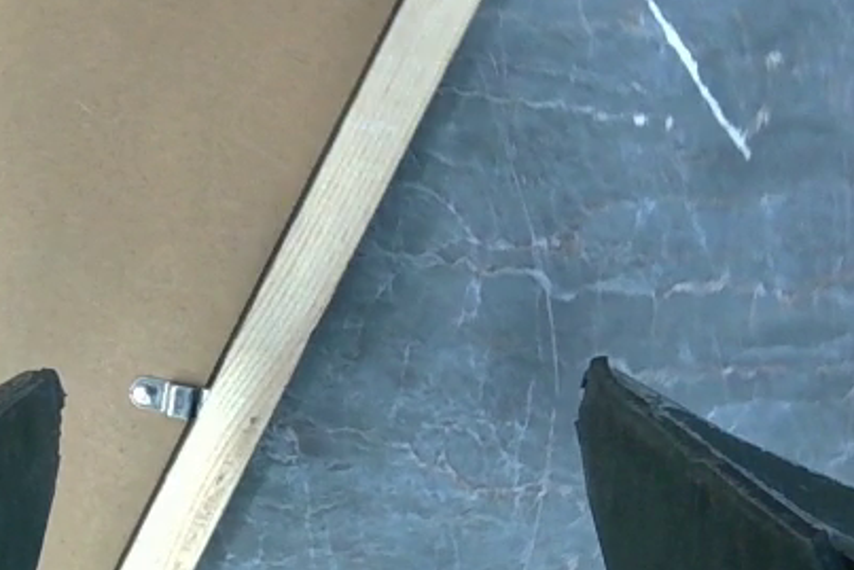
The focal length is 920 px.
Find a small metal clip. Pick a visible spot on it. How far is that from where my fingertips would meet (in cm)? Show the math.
Where the fingertips would meet: pixel (318, 388), depth: about 15.0 cm
Small metal clip: pixel (155, 393), depth: about 22.7 cm
Forward = object depth - fingertip depth = 22.7 - 15.0 = 7.7 cm
Right of the fingertips: about -4.1 cm
Down from the fingertips: about 1.0 cm
Total distance = sqrt(forward^2 + right^2 + down^2) = sqrt(7.7^2 + (-4.1)^2 + 1.0^2) = 8.8 cm
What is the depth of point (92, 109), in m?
0.222
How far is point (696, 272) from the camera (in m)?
0.224
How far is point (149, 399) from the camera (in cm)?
22.7
